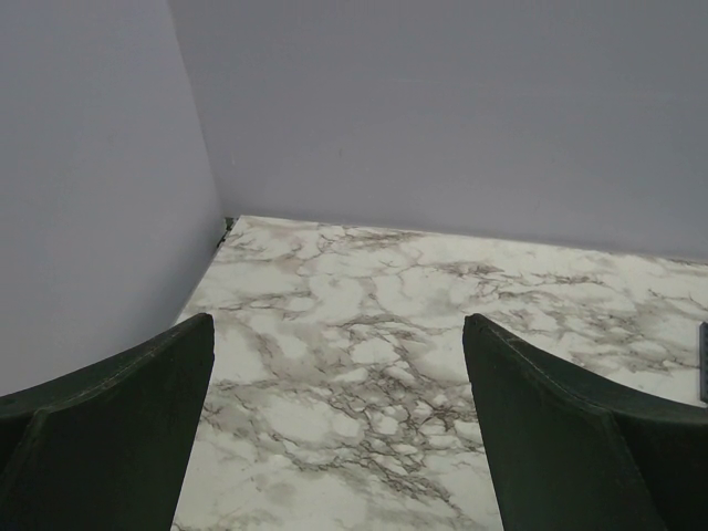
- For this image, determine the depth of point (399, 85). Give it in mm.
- 577 millimeters
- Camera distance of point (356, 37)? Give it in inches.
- 21.5 inches
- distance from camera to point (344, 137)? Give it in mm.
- 639 millimeters
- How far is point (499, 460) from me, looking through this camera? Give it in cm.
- 11.3 centimeters
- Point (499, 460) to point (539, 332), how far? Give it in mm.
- 488 millimeters
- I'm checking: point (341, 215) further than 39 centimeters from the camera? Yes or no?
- Yes
